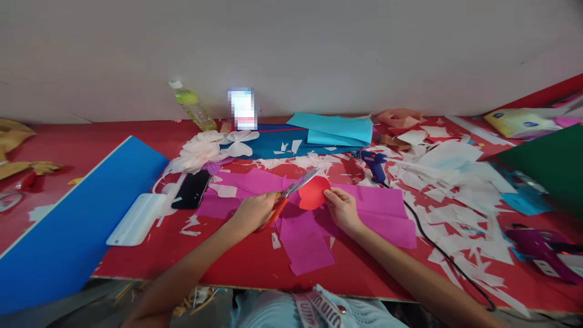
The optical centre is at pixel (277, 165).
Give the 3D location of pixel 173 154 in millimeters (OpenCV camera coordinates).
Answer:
(-370, -52, 508)

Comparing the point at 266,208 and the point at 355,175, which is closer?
the point at 266,208

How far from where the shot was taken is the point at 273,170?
0.431m

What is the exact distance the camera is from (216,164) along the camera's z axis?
17.79 inches

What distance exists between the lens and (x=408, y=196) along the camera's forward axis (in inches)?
14.17

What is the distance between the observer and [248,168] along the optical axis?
1.450 feet

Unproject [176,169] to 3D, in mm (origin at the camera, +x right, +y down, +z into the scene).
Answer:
(-288, 12, 404)

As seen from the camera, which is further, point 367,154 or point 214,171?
point 214,171

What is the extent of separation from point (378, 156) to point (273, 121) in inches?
14.66

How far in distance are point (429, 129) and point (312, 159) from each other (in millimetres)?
445

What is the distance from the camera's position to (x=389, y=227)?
0.306 meters

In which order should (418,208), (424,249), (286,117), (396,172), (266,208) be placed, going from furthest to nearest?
(286,117) → (396,172) → (418,208) → (424,249) → (266,208)

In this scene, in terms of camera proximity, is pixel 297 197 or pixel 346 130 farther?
pixel 346 130

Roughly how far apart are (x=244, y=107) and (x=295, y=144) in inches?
9.73

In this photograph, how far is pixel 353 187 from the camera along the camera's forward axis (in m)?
0.379

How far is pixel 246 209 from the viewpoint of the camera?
265 mm

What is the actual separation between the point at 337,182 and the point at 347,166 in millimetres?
80

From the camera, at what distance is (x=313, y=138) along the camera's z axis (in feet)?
1.556

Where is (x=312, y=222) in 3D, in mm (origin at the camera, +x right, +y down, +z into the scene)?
(80, 174, 331)

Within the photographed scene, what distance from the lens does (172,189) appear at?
1.336 feet

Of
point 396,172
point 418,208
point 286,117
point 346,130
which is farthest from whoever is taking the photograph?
point 286,117

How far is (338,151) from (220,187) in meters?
0.385

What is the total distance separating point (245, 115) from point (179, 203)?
0.418 metres
